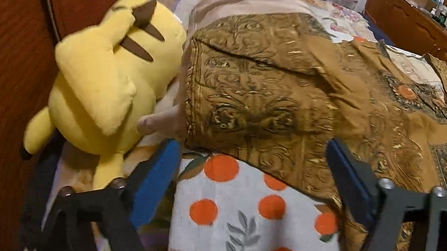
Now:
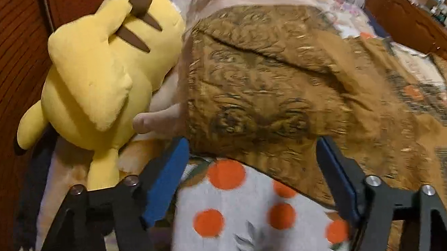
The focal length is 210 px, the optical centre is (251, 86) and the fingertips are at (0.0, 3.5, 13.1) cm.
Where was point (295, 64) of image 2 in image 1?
[285, 67]
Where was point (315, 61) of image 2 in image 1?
[303, 63]
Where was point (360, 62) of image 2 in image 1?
[352, 64]
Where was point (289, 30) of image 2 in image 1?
[280, 36]
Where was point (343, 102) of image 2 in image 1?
[330, 101]
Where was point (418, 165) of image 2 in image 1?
[410, 160]
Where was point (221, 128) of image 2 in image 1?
[215, 125]
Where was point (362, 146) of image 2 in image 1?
[349, 142]
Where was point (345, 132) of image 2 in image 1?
[332, 128]
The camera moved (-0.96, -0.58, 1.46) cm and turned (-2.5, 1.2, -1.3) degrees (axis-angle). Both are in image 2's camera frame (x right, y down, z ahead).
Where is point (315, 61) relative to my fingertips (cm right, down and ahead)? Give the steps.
Match in image 1: (303, 63)
Lens distortion: small
Without the rotation = (303, 63) rotated by (2.5, -1.2, 1.3) degrees = (299, 55)
Disparity in x = 299 - 315 = -16 px
Pixels from centre = 299 - 251 = 48 px
Depth = (focal length * move right - pixels from centre * move ahead) / disparity = (210 * (-0.96) - 48 * 1.46) / (-16) = (-201.6 - 70.08) / (-16) = -271.68 / (-16) = 17.0 cm
Right of the camera = (x - centre x) * depth / focal length = (315 - 251) * 17.0 / 210 = 5.2 cm
Down from the camera = (y - centre y) * depth / focal length = (61 - 86) * 17.0 / 210 = -2.0 cm
Offset = (right, down, depth) - fingertips = (5.2, -2.0, 17.0) - (0.0, 3.5, 13.1) = (5.2, -5.5, 3.9) cm
Between the fingers? no
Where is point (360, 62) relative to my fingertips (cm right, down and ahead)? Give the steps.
Match in image 1: (352, 64)
Lens distortion: too large to triangulate
Depth by eye ≈ 23.2 cm
Right of the camera ≈ 13.4 cm
Down from the camera ≈ -3.0 cm
Offset = (right, down, depth) - fingertips = (13.4, -3.0, 23.2) - (0.0, 3.5, 13.1) = (13.4, -6.5, 10.1) cm
Between the fingers? no
